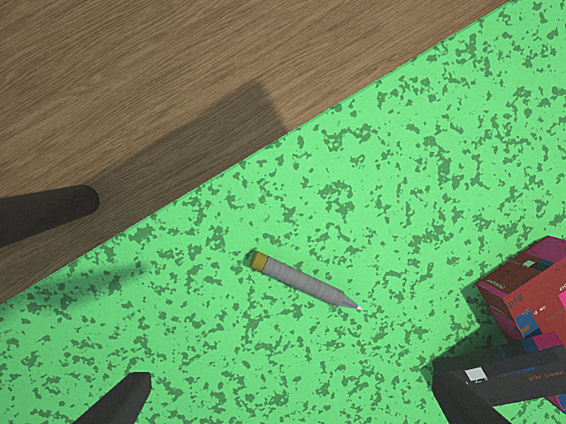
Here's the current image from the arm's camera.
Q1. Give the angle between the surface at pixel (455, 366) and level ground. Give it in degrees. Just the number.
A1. 89

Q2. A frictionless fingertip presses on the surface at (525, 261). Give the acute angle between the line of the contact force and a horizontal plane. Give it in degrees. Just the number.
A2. 0

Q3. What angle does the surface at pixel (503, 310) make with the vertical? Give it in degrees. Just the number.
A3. 1

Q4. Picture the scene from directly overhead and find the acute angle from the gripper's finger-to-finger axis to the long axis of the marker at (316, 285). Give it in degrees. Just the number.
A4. 28

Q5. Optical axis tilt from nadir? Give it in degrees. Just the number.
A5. 11

